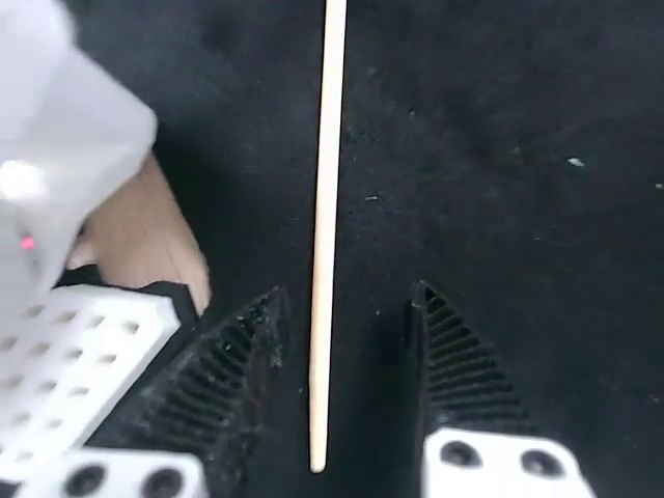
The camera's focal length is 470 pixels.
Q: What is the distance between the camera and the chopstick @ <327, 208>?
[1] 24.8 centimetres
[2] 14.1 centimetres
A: [2]
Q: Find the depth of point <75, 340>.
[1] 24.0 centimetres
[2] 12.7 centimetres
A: [2]
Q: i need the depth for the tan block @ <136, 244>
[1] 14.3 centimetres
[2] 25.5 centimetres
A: [1]
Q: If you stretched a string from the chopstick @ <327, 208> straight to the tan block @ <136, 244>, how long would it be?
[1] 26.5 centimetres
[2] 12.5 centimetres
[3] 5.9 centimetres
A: [3]
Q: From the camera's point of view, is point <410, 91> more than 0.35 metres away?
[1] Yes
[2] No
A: [2]
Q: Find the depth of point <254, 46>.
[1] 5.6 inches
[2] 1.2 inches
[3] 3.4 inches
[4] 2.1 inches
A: [1]
